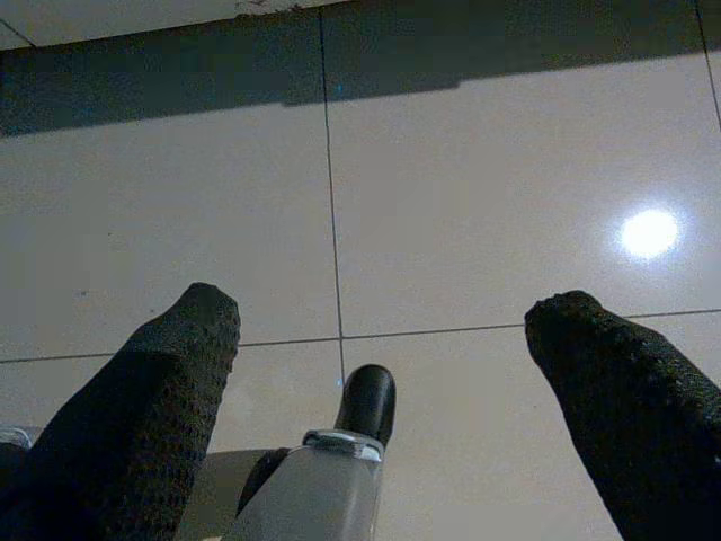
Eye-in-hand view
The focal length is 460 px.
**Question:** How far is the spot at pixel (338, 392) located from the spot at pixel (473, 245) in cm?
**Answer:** 29

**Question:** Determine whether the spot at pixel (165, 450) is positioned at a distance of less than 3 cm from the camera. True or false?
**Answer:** false

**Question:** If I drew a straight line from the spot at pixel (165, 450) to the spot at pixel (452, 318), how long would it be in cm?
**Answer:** 60

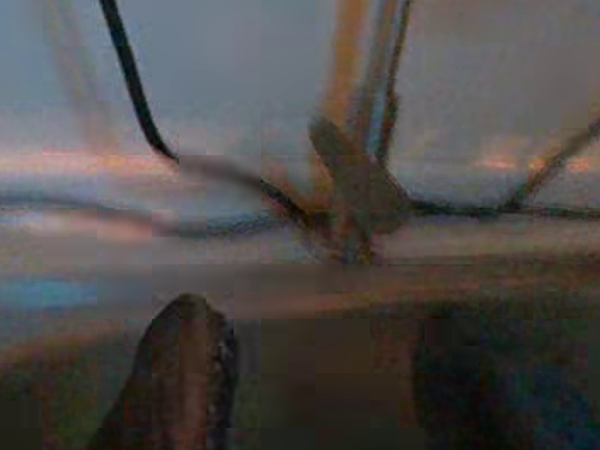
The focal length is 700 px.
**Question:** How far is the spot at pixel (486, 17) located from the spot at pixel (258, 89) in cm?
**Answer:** 15

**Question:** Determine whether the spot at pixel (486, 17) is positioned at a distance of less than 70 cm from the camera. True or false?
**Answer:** true

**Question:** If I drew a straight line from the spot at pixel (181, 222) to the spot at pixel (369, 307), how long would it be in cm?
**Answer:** 11

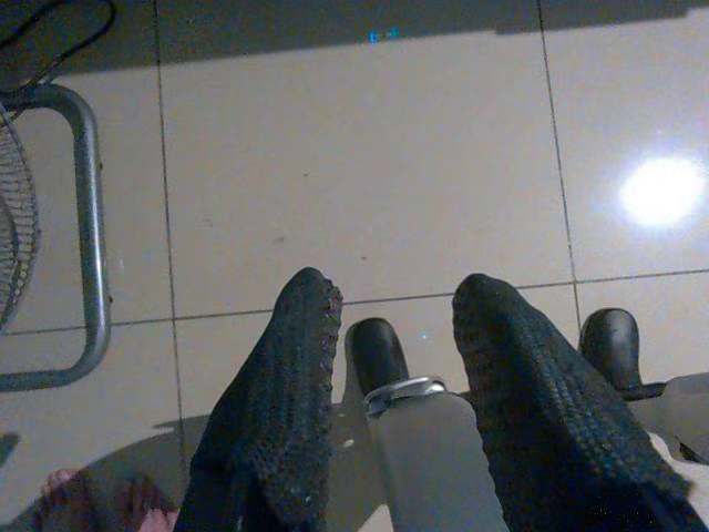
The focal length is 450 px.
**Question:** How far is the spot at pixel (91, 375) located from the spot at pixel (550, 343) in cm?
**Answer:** 70

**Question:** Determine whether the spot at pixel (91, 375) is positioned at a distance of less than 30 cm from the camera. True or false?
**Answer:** false

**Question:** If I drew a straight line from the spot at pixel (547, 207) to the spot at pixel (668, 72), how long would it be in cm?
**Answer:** 26

